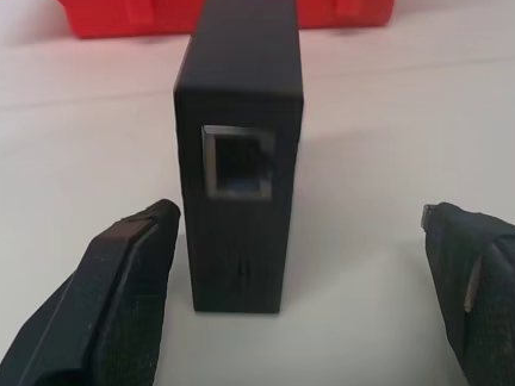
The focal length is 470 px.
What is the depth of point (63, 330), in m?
0.061
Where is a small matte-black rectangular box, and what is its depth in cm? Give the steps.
Position in the image: (237, 142)
Edge pixels: (178, 147), (296, 147)
Apparent size = 296 - 178 = 118 px
Physical size ≈ 1.9 cm
Depth = focal length · physical size / apparent size = 470 · 1.9 / 118 = 7.6 cm
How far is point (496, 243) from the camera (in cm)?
7.2
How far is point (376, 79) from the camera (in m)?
0.194
